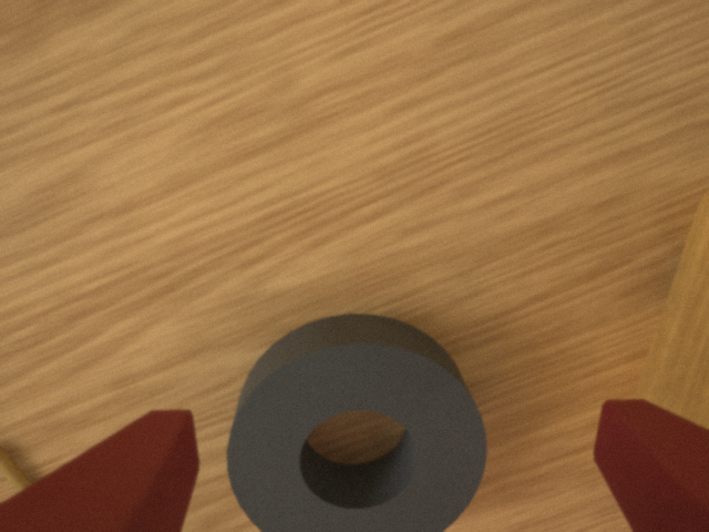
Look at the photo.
If you measured straight from the spot at (x=473, y=442) to the spot at (x=397, y=180) with a ruler, what would you get (m)?
0.074 m
If you measured straight from the spot at (x=474, y=3) to the spot at (x=355, y=438) with a ruler, what would you get (m)?
0.125 m
If you measured straight from the spot at (x=239, y=495) to the spot at (x=391, y=514) with a ruler, what would you get (m)?
0.043 m
Need depth of the spot at (x=397, y=180) from the camera. [m]
0.145 m
Give the depth of the spot at (x=474, y=3) relative to the camera. [m]
0.132 m
